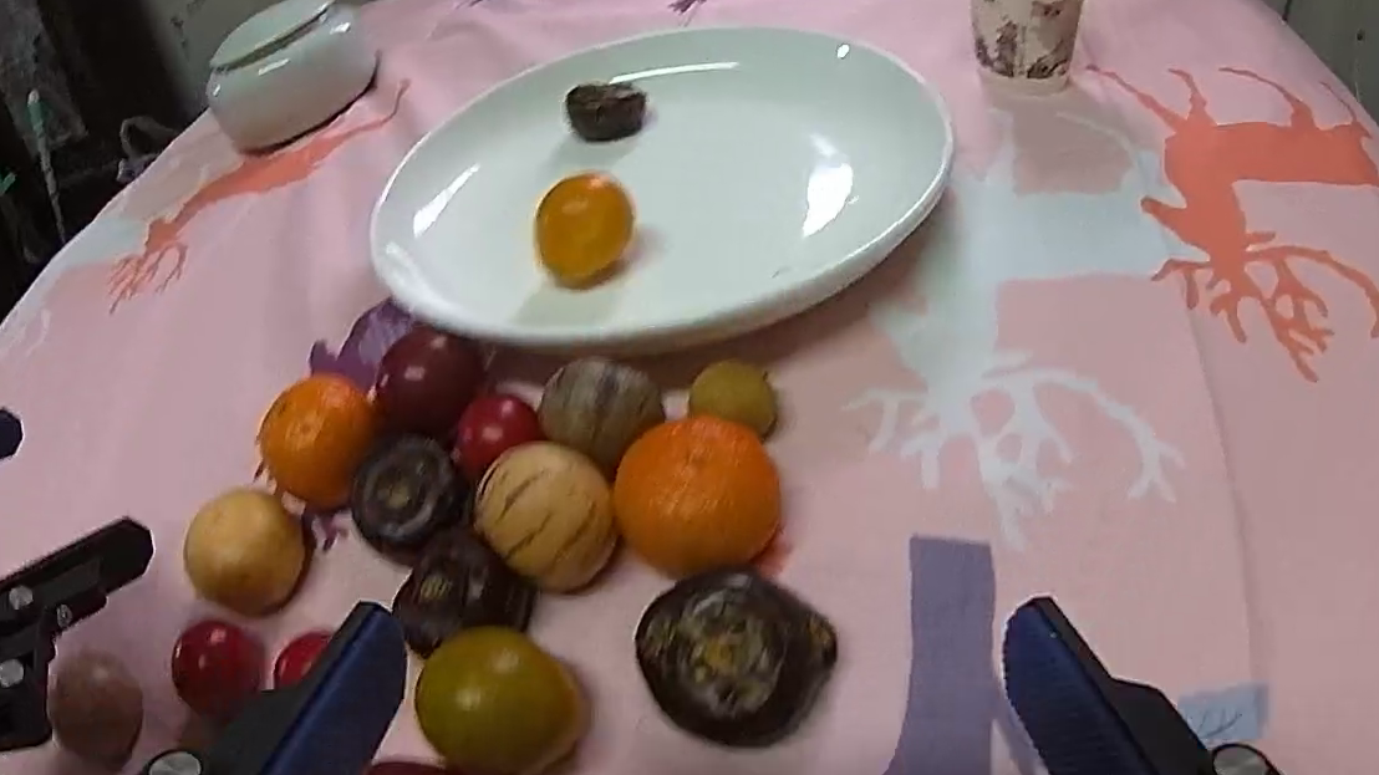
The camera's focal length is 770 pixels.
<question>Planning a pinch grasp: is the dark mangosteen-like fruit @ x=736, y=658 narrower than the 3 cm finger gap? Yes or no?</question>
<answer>No.</answer>
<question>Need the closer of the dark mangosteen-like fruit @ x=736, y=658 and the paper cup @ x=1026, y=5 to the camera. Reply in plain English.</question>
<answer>I'd say the dark mangosteen-like fruit.</answer>
